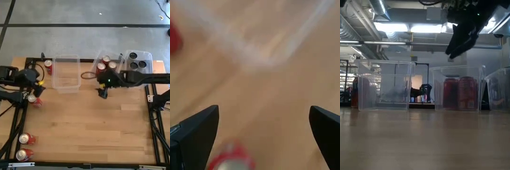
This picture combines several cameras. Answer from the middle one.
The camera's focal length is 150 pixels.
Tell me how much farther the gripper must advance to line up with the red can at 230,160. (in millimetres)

About 136 mm.

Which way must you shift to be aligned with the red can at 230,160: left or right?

Left.

